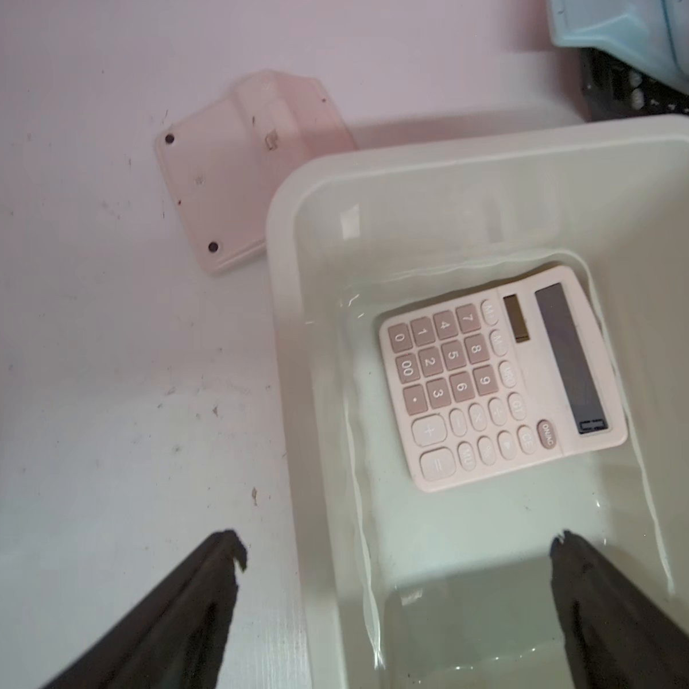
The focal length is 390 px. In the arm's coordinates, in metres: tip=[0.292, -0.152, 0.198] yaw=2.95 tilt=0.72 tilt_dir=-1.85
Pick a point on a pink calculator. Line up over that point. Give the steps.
Pink calculator: at (500, 377)
Going straight down, the gripper lands at: (373, 482)
Offset right in the picture ≈ 0.086 m
Offset up in the picture ≈ 0.067 m
Picture right, in the arm's axes = (cos(yaw), sin(yaw)) = (cos(2.95), sin(2.95)) = (-0.982, 0.190)
Picture up, in the arm's axes = (-sin(yaw), cos(yaw)) = (-0.190, -0.982)
Move = offset right × picture right + offset up × picture up = 0.086 × (-0.982, 0.190) + 0.067 × (-0.190, -0.982) = (-0.097, -0.049) m
Target = tip + move = (0.292, -0.152) + (-0.097, -0.049) = (0.195, -0.201) m
Length of the move = √((-0.097)² + (-0.049)²) = 0.109 m
Lined up before the move (within 0.02 m)? 0.109 ≥ 0.02, so no
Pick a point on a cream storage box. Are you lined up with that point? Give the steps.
Cream storage box: at (494, 142)
Going straight down, the gripper lands at: (373, 482)
Offset right in the picture ≈ 0.049 m
Offset up in the picture ≈ 0.146 m
Picture right, in the arm's axes = (cos(yaw), sin(yaw)) = (cos(2.95), sin(2.95)) = (-0.982, 0.190)
Picture up, in the arm's axes = (-sin(yaw), cos(yaw)) = (-0.190, -0.982)
Move = offset right × picture right + offset up × picture up = 0.049 × (-0.982, 0.190) + 0.146 × (-0.190, -0.982) = (-0.076, -0.134) m
Target = tip + move = (0.292, -0.152) + (-0.076, -0.134) = (0.216, -0.286) m
Length of the move = √((-0.076)² + (-0.134)²) = 0.154 m
Lined up (within 0.02 m)? 0.154 ≥ 0.02, so no
